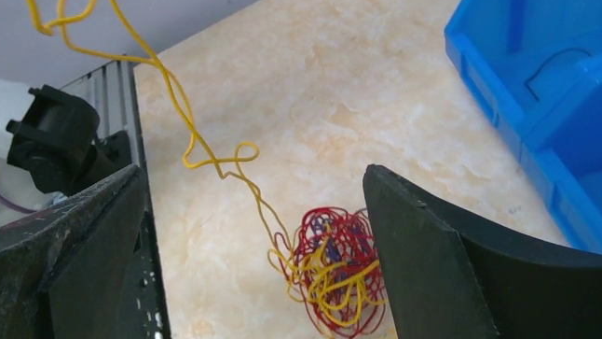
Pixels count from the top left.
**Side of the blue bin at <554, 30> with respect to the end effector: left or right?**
Right, no doubt.

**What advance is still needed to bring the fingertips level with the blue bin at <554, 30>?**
Something like 24.5 centimeters.

